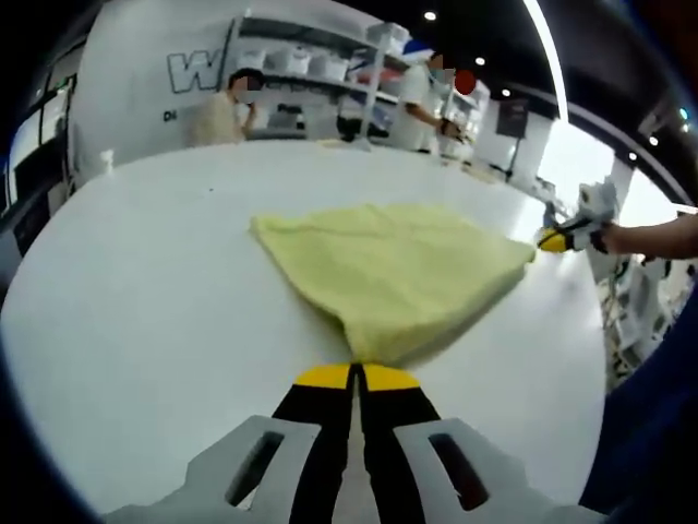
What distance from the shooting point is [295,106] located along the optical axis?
2160 millimetres

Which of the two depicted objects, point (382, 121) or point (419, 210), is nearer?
point (419, 210)

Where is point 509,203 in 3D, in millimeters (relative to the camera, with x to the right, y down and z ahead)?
(630, -243, 774)

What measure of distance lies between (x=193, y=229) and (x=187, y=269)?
0.080 m

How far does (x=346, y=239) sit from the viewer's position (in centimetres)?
25.6

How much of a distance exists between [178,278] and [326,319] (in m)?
0.144

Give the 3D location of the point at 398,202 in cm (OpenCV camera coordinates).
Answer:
(8.1, -11.4, 42.1)

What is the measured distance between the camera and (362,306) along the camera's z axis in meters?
0.169

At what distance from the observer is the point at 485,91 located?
3426 mm

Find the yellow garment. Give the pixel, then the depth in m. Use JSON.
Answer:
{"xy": [393, 273], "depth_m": 0.213}

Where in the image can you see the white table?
(131, 295)

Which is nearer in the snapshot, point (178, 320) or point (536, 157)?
point (178, 320)

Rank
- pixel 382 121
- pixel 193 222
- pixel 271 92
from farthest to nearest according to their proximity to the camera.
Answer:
pixel 382 121
pixel 271 92
pixel 193 222

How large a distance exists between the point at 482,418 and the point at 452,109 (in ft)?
14.150

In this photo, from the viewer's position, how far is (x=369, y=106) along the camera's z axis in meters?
2.068

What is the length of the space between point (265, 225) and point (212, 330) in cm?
14.7

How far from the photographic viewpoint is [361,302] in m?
0.172

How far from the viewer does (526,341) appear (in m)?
0.184

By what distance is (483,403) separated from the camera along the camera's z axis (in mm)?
128
